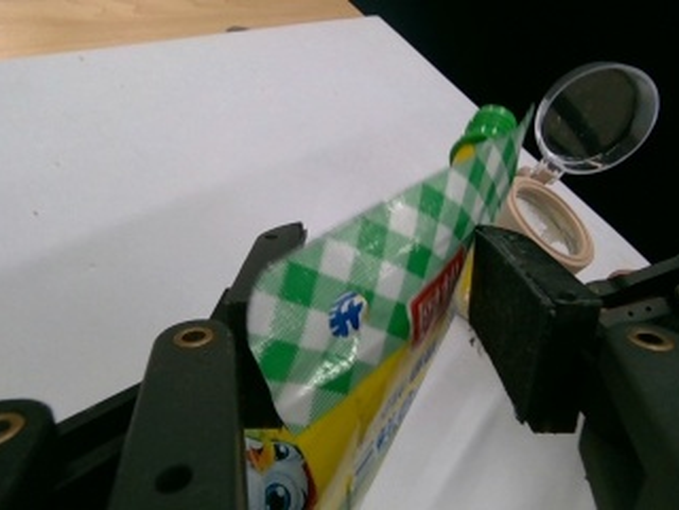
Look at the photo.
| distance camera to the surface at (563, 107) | 32.2 centimeters |
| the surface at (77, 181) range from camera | 27.5 centimeters |
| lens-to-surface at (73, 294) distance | 23.7 centimeters |
